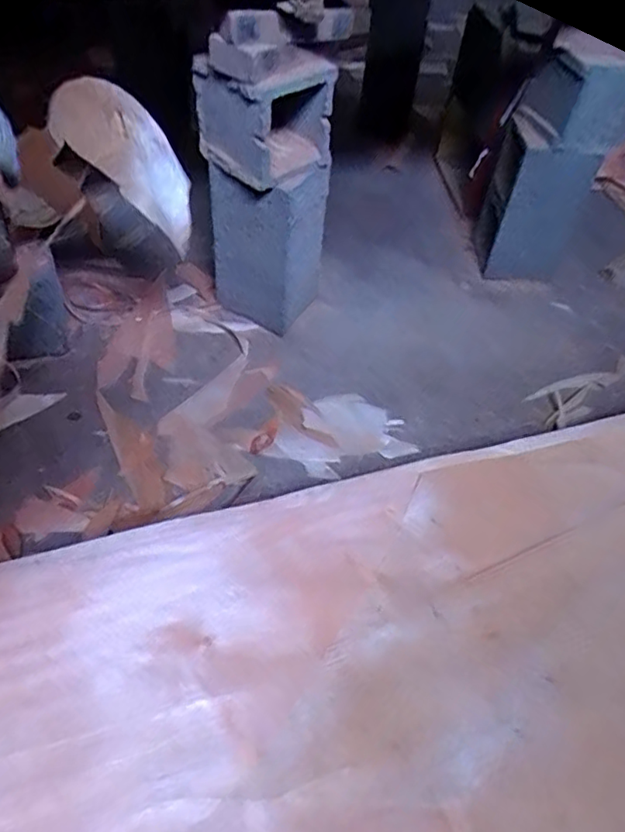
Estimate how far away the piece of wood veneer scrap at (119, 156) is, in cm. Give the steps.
Opposite edges: (50, 98), (191, 219)
Actual size ~ 30.0 cm
Size in the image = sqrt((191 - 50)**2 + (219 - 98)**2) = 186 px
Focal length ~ 600 px
Distance from the camera = focal length * actual size / size in the image = 600 * 30.0 / 186 = 96.8 cm
